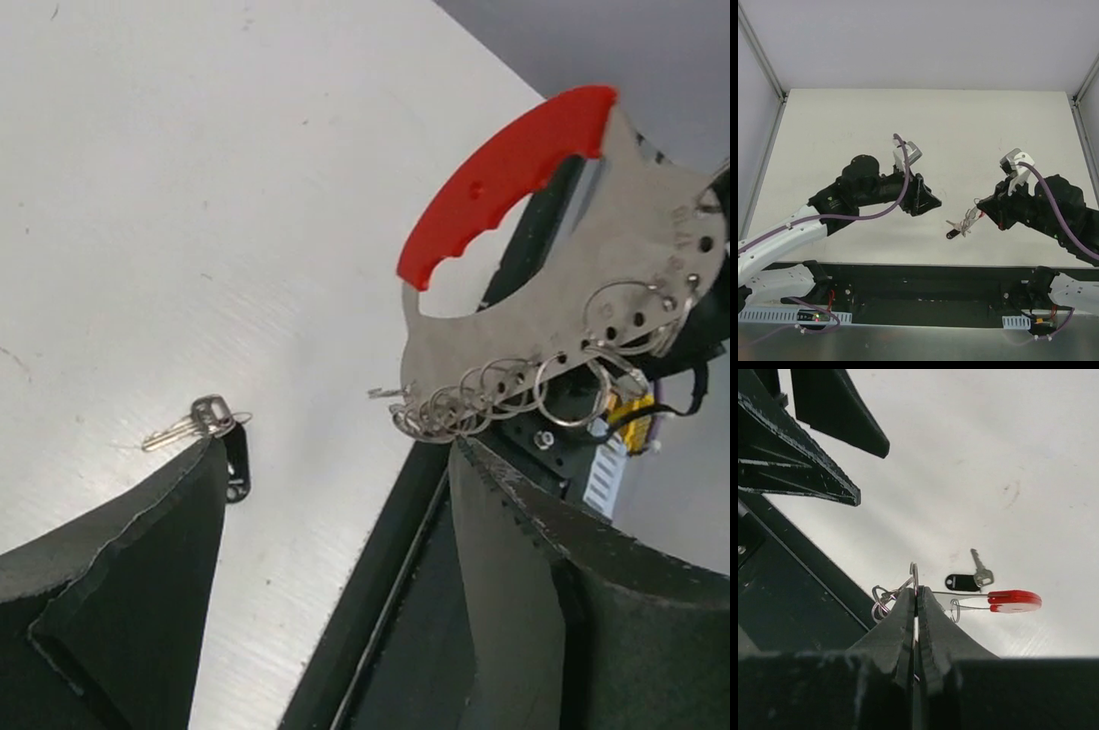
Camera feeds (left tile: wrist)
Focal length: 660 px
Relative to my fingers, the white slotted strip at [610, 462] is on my right.
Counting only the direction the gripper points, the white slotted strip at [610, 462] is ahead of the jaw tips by 18.9 cm.
